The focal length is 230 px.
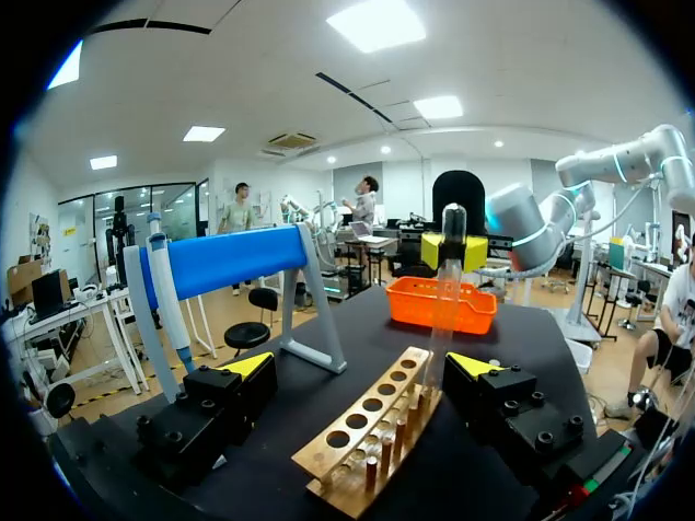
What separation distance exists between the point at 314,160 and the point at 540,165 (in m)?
5.30

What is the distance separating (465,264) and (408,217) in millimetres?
5645

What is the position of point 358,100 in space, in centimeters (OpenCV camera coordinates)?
(11.3, -206.9, 247.3)

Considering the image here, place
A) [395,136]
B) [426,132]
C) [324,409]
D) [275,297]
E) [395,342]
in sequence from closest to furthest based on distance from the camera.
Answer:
[324,409] < [395,342] < [275,297] < [426,132] < [395,136]

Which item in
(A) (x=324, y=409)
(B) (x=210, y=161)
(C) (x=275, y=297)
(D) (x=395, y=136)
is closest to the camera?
(A) (x=324, y=409)

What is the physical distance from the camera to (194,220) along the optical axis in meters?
4.83

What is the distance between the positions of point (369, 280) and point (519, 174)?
409.4 cm

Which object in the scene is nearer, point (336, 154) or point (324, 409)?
point (324, 409)

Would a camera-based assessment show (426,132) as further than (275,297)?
Yes

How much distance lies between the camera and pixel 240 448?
0.694 ft

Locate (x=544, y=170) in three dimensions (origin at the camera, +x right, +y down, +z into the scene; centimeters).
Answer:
(424.6, -206.8, 342.1)

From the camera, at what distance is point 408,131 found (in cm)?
348.7

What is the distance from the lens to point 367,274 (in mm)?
3329

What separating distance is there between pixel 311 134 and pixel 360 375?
416.1 cm

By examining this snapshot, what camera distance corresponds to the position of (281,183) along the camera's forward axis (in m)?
5.34

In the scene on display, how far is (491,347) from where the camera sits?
42.2 centimetres

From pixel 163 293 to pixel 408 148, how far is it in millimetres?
5063

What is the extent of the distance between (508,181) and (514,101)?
2.58 meters

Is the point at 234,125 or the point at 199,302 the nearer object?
the point at 199,302

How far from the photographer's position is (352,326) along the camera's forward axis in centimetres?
58.4

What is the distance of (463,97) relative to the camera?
2.15 meters

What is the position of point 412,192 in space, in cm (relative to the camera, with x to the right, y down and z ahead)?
(156.5, -169.2, 538.5)

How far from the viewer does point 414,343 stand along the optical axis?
48.8 centimetres
